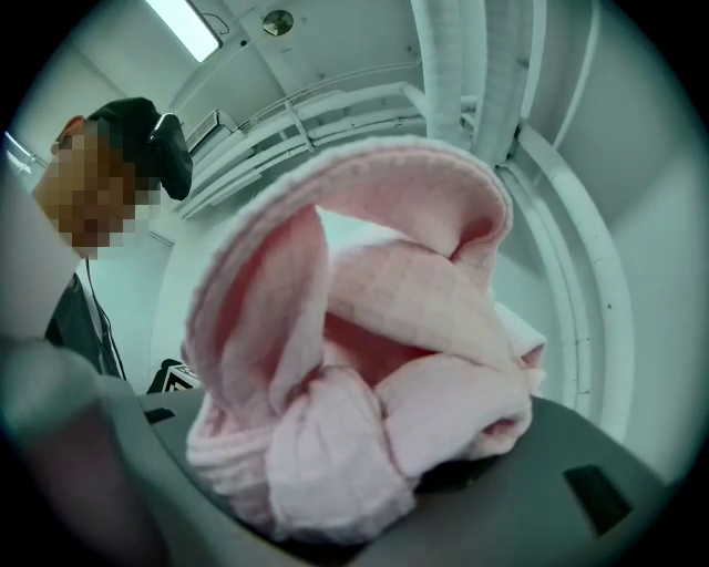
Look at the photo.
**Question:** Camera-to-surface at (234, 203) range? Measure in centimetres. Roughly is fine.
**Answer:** around 171 centimetres

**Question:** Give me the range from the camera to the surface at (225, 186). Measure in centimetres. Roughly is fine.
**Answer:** around 133 centimetres

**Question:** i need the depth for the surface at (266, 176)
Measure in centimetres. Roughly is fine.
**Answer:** around 156 centimetres

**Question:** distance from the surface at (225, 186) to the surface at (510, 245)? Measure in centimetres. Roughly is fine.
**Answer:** around 240 centimetres

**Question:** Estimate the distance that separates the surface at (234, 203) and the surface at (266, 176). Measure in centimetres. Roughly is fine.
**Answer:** around 57 centimetres

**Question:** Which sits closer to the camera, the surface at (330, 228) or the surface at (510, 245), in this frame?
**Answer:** the surface at (510, 245)

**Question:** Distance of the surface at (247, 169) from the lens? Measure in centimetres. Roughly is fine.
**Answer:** around 121 centimetres

